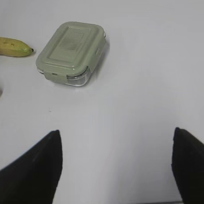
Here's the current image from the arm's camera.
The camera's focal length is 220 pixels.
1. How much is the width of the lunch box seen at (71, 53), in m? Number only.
0.109
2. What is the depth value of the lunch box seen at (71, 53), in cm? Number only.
40.5
